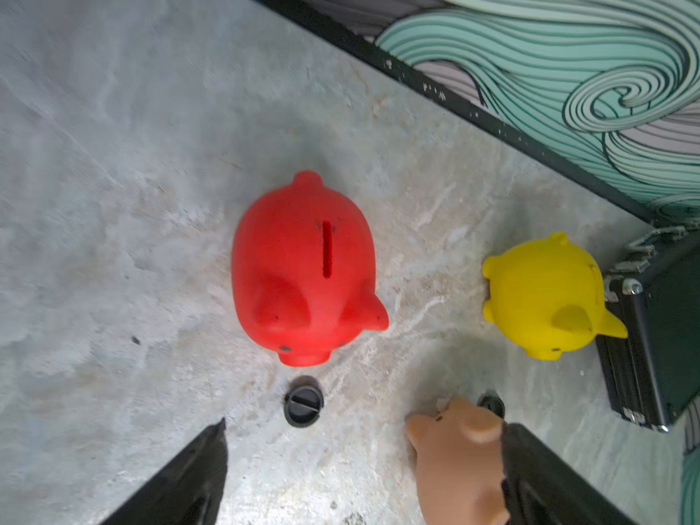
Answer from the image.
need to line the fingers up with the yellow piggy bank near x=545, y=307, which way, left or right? For the yellow piggy bank near x=545, y=307, it's right.
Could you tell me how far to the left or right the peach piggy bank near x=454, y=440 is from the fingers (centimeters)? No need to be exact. My estimate is 8 cm to the right.
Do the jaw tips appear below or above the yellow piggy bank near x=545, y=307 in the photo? In the photo, the jaw tips are below the yellow piggy bank near x=545, y=307.
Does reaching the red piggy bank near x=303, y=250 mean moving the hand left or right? The answer is left.
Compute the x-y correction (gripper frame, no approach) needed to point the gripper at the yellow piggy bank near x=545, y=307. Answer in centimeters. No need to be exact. It's 17 cm to the right and 7 cm down in the gripper's frame.
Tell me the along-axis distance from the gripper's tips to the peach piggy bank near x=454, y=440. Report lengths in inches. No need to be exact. Roughly 4 in ahead of the tips.
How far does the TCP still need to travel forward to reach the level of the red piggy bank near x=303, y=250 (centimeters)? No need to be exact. Close to 10 cm.
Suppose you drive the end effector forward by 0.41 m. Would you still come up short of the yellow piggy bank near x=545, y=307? No
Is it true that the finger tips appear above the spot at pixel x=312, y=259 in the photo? No.
